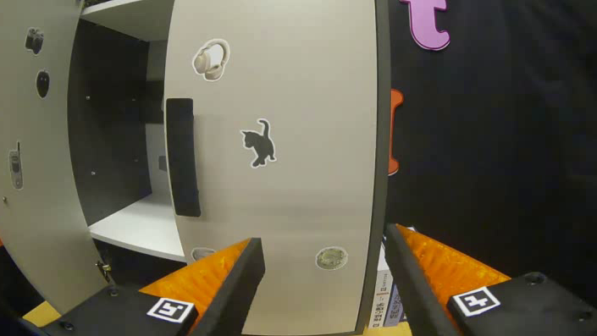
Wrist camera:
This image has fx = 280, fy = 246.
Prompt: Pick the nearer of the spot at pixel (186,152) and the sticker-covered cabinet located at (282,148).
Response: spot at pixel (186,152)

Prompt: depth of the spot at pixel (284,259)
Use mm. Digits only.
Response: 343

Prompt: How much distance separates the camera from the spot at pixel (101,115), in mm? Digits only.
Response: 420

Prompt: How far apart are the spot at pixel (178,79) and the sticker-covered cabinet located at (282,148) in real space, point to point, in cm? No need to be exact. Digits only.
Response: 15

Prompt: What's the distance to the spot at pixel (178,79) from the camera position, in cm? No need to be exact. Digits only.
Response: 28

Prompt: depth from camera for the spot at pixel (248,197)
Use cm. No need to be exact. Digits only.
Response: 32

